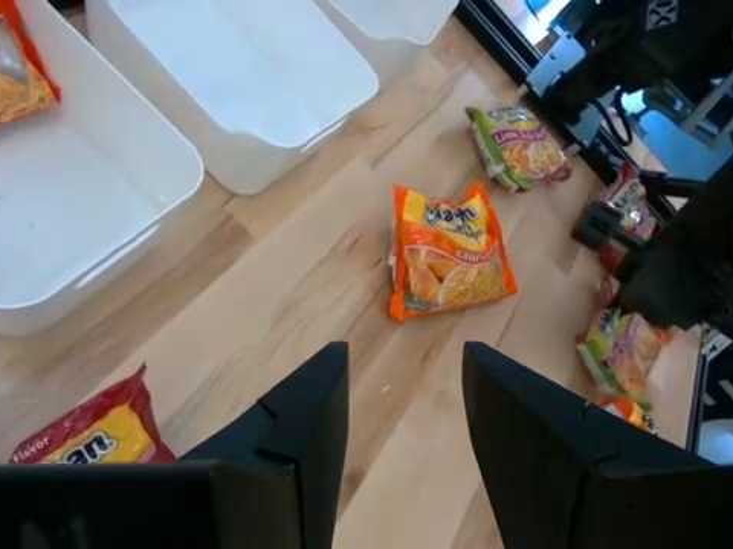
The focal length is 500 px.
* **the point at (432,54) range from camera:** 23.9 inches.
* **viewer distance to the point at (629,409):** 17.1 inches.
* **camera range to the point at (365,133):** 19.3 inches.
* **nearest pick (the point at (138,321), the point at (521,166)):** The point at (138,321).
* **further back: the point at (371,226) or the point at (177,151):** The point at (371,226).
